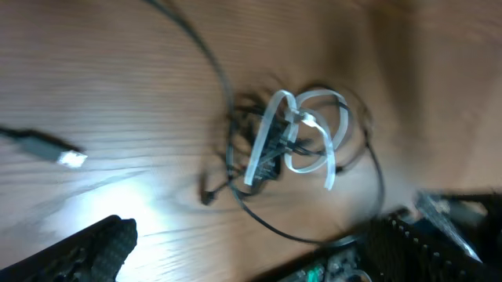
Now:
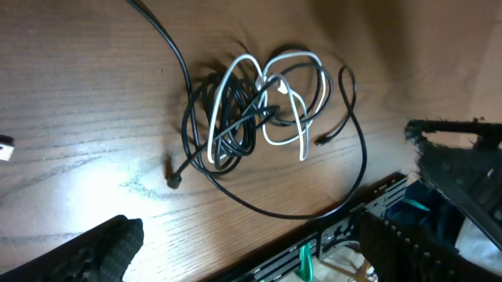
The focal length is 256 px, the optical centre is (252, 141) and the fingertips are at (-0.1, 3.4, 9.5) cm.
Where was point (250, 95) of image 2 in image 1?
[281, 126]
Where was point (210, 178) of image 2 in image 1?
[238, 198]
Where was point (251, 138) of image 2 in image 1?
[278, 164]
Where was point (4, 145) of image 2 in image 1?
[79, 153]
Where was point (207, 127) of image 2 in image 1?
[243, 150]
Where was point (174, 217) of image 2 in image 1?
[199, 232]
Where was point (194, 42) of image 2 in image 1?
[240, 76]
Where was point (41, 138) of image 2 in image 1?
[104, 150]
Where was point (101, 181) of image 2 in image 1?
[144, 193]
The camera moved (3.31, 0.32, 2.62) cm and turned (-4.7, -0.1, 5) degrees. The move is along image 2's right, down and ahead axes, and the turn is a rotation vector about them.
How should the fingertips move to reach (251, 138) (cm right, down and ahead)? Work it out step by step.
Same point in image 1: (278, 164)
Lens distortion: small
Corrected for the turn = (278, 164) rotated by (4.7, 0.1, -5) degrees = (279, 141)
Parallax in x = 279 - 251 = 28 px
Pixels from centre = 279 - 252 = 27 px
Depth = (focal length · move right - pixels from centre · move ahead) / parallax = (256 · 3.31 - 27 · 2.62) / 28 = (847.36 - 70.74) / 28 = 776.62 / 28 = 27.7 cm
Right of the camera = (x - centre x) · depth / focal length = (251 - 252) · 27.7 / 256 = -0.1 cm
Down from the camera = (y - centre y) · depth / focal length = (138 - 141) · 27.7 / 256 = -0.3 cm
Offset = (right, down, depth) - fingertips = (-0.1, -0.3, 27.7) - (-0.1, 3.4, 9.5) = (0.0, -3.7, 18.2) cm
Between the fingers? no
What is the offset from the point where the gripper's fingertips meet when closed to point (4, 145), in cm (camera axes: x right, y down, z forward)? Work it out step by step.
Same point in image 1: (79, 153)
Lens distortion: small
Corrected for the turn = (79, 153) rotated by (4.7, 0.1, -5) degrees = (81, 147)
Parallax in x = 81 - 4 = 77 px
Pixels from centre = 81 - 252 = -171 px
Depth = (focal length · move right - pixels from centre · move ahead) / parallax = (256 · 3.31 - (-171) · 2.62) / 77 = (847.36 - (-448.02)) / 77 = 1295.38 / 77 = 16.8 cm
Right of the camera ≈ -16.5 cm
Down from the camera ≈ 0.3 cm
Offset = (right, down, depth) - fingertips = (-16.5, 0.3, 16.8) - (-0.1, 3.4, 9.5) = (-16.4, -3.1, 7.3) cm
Between the fingers? no
